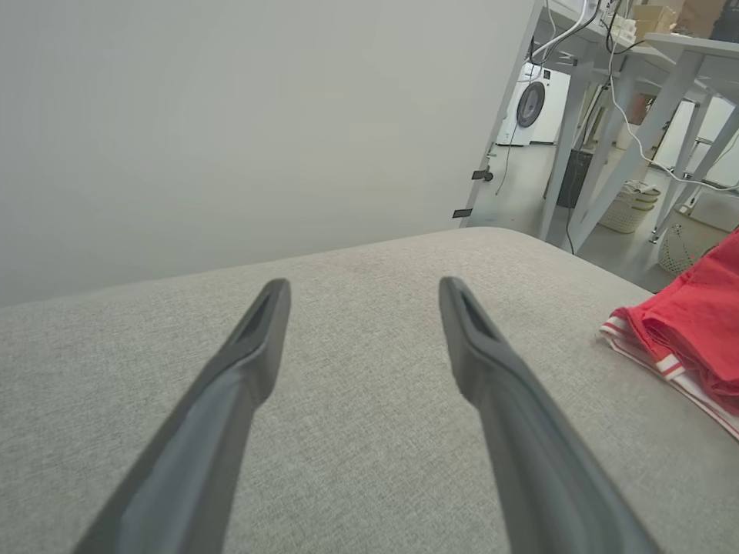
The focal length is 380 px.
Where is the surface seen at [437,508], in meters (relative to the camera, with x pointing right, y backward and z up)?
(0.033, -0.188, -0.114)

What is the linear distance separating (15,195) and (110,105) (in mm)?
149

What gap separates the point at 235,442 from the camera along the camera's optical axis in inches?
2.68

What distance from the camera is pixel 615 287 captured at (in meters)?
0.49

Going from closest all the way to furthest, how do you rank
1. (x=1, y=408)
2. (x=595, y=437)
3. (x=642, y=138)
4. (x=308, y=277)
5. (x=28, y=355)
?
(x=1, y=408)
(x=28, y=355)
(x=595, y=437)
(x=308, y=277)
(x=642, y=138)

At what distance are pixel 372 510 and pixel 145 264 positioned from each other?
1.566 feet

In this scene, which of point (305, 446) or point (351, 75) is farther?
point (351, 75)

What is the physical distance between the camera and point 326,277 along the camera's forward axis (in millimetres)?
369

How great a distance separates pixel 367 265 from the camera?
41.1 cm

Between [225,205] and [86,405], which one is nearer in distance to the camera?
[86,405]

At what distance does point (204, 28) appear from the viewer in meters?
0.41

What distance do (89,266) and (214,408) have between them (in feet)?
1.75

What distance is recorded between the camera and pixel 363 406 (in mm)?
231

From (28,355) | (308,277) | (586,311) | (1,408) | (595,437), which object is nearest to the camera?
(1,408)

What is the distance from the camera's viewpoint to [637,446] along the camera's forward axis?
0.26 m

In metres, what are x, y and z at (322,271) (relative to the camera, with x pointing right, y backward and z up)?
(-0.047, -0.380, 0.006)

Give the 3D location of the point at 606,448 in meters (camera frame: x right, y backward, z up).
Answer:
(0.152, -0.248, -0.110)

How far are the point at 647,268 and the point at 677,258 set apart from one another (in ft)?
0.42

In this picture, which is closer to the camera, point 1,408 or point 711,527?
point 1,408

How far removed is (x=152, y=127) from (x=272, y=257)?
0.27 meters

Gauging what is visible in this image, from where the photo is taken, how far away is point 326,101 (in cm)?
54.9

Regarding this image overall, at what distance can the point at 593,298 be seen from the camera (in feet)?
1.45

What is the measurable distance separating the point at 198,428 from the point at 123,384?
19.0 centimetres
